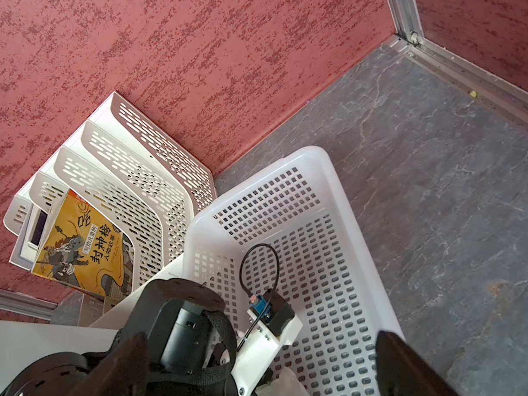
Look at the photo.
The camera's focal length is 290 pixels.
> How far forward until the jaws are level with the white perforated basket near (286, 209)? [centimeters] Round it. Say it as you would aloud.
Thirty-five centimetres
> Operator question: is the white perforated basket near (286, 209) on the right of the gripper? (yes/no)
Yes
